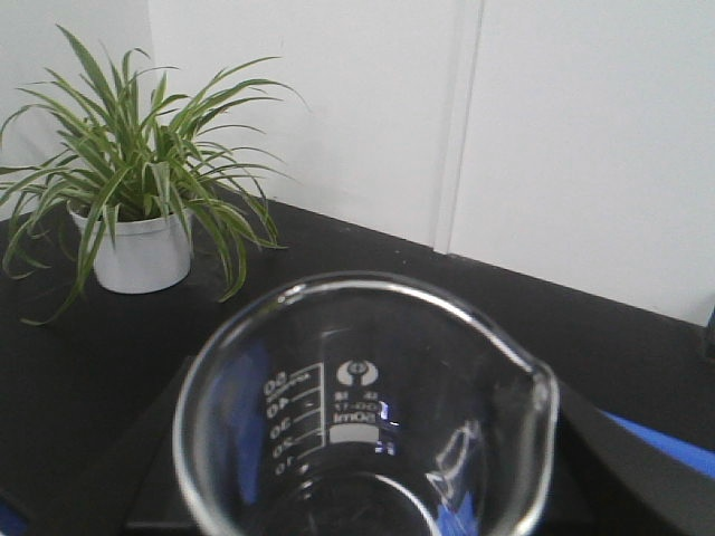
range to point <245, 27>: 107.8 centimetres
camera-to-point <304, 136> distance: 110.4 centimetres
dist point <688, 218> to point <304, 136>: 68.1 centimetres
viewer distance to point <275, 466>: 10.9 centimetres
point <200, 66> distance from viewpoint: 117.6 centimetres
